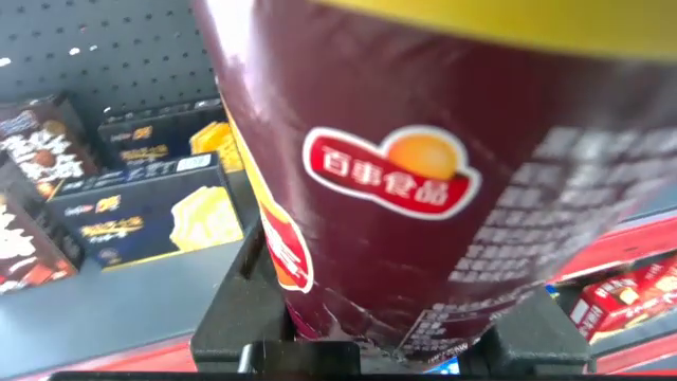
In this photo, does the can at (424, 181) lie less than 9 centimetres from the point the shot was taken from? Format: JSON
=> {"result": true}
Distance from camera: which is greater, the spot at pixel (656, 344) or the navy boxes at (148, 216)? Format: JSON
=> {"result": "spot at pixel (656, 344)"}
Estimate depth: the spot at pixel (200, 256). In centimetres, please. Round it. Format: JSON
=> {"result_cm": 39}
